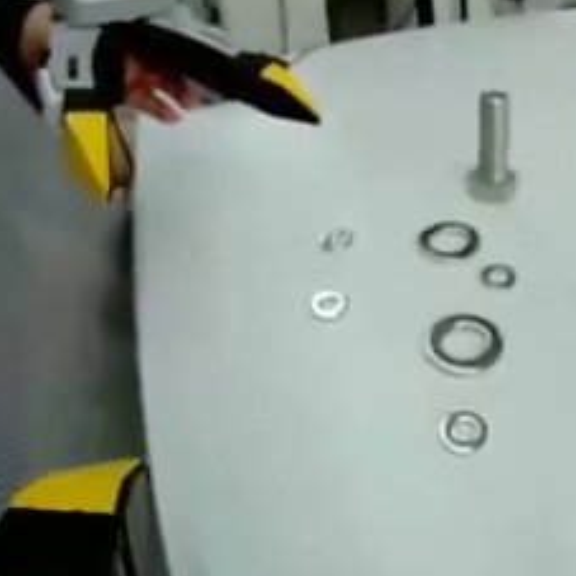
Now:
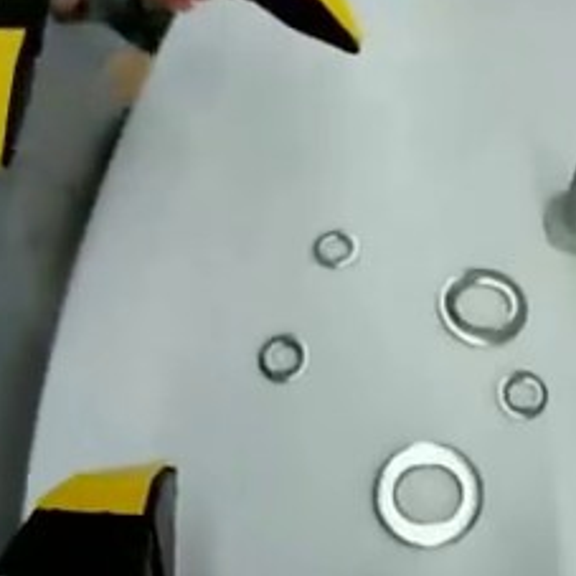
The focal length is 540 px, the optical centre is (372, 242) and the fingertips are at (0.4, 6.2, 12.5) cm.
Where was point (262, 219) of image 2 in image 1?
[275, 241]
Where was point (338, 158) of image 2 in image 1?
[317, 192]
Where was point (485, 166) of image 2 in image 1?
[418, 172]
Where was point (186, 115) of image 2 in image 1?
[185, 199]
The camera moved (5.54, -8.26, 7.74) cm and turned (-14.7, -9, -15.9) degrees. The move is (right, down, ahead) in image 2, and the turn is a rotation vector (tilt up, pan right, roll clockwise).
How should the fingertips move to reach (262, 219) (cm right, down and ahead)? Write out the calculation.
In image 1: (275, 241)
Lens distortion: small
Without the rotation = (275, 241) rotated by (14.7, 9, 15.9) degrees = (382, 86)
Parallax in y = 86 - 219 = -133 px
Pixels from centre = 86 - 242 = -156 px
Depth = (focal length * move down - pixels from centre * move ahead) / parallax = (540 * (-8.26) - (-156) * 7.74) / (-133) = (-4460.4 - (-1207.44)) / (-133) = -3252.96 / (-133) = 24.5 cm
Right of the camera = (x - centre x) * depth / focal length = (262 - 372) * 24.5 / 540 = -5.0 cm
Down from the camera = (y - centre y) * depth / focal length = (219 - 242) * 24.5 / 540 = -1.0 cm
From the fingertips = (right, down, depth) - fingertips = (-5.0, -1.0, 24.5) - (0.4, 6.2, 12.5) = (-5.4, -7.2, 12.0) cm
Would the fingertips close on that exact spot? no
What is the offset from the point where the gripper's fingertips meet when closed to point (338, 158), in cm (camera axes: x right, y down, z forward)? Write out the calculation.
In image 1: (317, 192)
Lens distortion: small
Without the rotation = (317, 192) rotated by (14.7, 9, 15.9) degrees = (437, 45)
Parallax in y = 45 - 158 = -113 px
Pixels from centre = 45 - 242 = -197 px
Depth = (focal length * move down - pixels from centre * move ahead) / parallax = (540 * (-8.26) - (-197) * 7.74) / (-113) = (-4460.4 - (-1524.78)) / (-113) = -2935.62 / (-113) = 26.0 cm
Right of the camera = (x - centre x) * depth / focal length = (338 - 372) * 26.0 / 540 = -1.6 cm
Down from the camera = (y - centre y) * depth / focal length = (158 - 242) * 26.0 / 540 = -4.0 cm
From the fingertips = (right, down, depth) - fingertips = (-1.6, -4.0, 26.0) - (0.4, 6.2, 12.5) = (-2.0, -10.2, 13.5) cm
Would the fingertips close on that exact spot? no
